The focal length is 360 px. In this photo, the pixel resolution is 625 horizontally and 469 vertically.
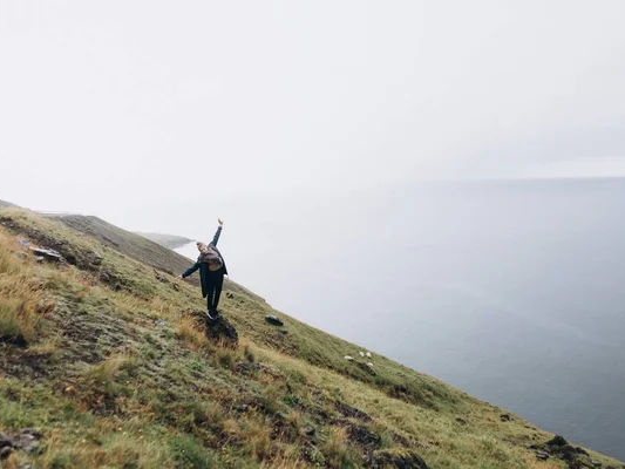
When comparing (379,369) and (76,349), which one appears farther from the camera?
(379,369)

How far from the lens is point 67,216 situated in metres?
54.8

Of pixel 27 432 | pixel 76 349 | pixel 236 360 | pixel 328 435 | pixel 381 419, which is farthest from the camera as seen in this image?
pixel 381 419

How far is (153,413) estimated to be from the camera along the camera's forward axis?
8448 mm

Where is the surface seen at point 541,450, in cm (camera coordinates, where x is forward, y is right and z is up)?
(2610, 1720, -1628)

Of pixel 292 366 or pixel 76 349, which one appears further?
pixel 292 366

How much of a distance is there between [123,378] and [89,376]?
864 millimetres

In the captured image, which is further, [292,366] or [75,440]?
[292,366]

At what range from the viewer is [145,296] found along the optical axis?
76.2 ft

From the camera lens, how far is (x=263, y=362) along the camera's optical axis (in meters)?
16.1

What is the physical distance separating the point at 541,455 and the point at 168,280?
105ft

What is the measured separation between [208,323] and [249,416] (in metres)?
6.27

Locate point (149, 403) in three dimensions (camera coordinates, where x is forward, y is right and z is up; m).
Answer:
(8.69, -3.90, -4.08)

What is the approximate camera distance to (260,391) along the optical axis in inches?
479

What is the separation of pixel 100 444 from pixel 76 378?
2310 mm

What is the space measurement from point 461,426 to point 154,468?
26441 mm

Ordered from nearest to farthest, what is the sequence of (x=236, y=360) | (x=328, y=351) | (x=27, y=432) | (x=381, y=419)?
(x=27, y=432)
(x=236, y=360)
(x=381, y=419)
(x=328, y=351)

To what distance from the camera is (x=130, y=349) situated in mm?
10688

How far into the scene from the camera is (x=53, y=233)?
23.1m

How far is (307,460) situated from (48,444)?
6098mm

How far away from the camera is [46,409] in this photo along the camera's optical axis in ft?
23.5

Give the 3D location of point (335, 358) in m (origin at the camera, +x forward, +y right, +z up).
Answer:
(33.24, 2.24, -11.62)

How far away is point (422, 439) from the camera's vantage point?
57.0 ft
